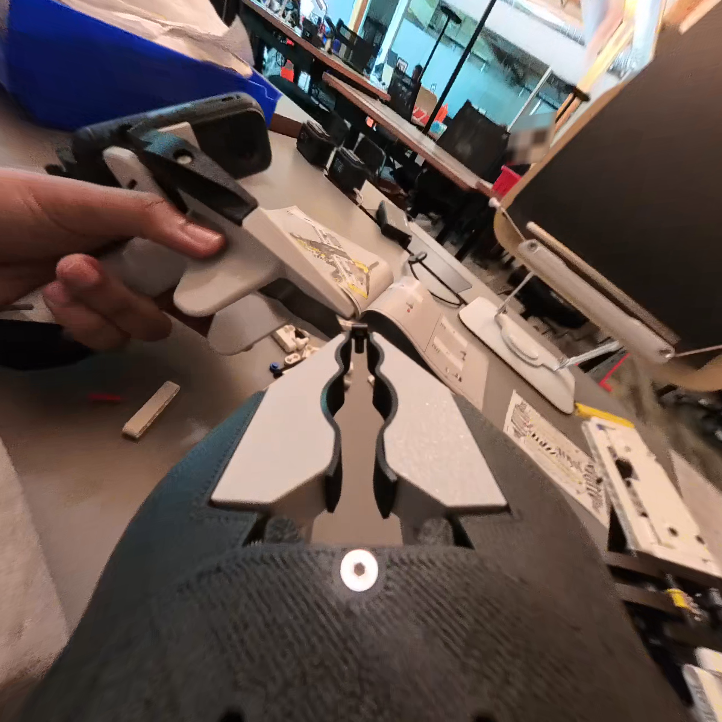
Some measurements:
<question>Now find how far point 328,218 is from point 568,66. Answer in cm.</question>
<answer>roughly 702.7 centimeters</answer>
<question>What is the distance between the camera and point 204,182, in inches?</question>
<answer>Around 5.3 inches.</answer>
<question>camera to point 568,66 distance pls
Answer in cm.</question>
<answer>It's 480.6 centimeters away.</answer>
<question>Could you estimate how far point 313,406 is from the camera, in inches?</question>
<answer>Looks like 3.5 inches.</answer>
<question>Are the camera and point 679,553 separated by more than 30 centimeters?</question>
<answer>no</answer>
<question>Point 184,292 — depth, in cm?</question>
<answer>About 13.5 centimeters from the camera.</answer>
